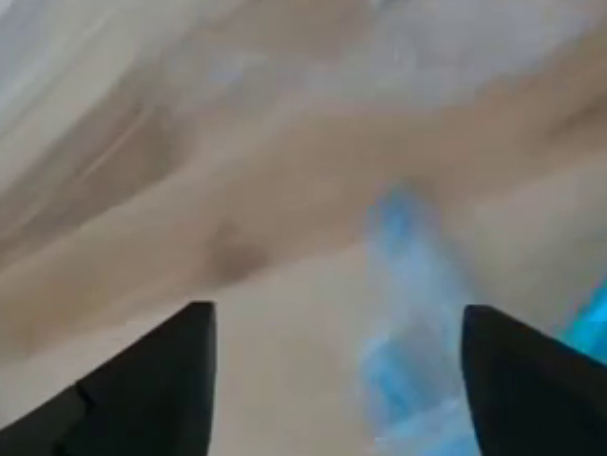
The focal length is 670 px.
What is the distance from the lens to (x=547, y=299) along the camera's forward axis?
0.17 metres

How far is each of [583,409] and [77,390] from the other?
2.14 inches

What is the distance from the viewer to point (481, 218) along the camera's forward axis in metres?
0.17

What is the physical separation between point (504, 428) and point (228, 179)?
0.14 m

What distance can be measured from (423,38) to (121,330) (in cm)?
17.8

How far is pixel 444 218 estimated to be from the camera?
0.592ft

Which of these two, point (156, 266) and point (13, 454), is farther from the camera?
point (156, 266)

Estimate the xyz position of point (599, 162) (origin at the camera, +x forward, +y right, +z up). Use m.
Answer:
(0.155, 0.067, 0.015)

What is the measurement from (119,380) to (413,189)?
0.12 metres

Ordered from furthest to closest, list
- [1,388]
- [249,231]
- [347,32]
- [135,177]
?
[1,388]
[135,177]
[249,231]
[347,32]

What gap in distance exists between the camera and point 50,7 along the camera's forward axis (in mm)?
240

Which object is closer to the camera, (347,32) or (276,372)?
(347,32)

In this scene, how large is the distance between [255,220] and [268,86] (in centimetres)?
4.4

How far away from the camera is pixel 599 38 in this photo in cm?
14.6

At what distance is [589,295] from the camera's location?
6.52 inches

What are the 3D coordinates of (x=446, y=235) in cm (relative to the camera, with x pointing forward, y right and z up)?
(18.2, 3.8, -0.2)

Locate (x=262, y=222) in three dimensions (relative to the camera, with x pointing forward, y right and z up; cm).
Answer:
(21.7, -1.4, 0.2)

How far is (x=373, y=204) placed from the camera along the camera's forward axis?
0.19 meters

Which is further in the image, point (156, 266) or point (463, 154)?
point (156, 266)

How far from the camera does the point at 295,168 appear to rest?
202 millimetres

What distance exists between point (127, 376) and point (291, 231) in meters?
0.14

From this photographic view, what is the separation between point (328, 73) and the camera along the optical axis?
0.609 ft

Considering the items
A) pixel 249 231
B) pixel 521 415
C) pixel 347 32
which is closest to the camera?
pixel 521 415
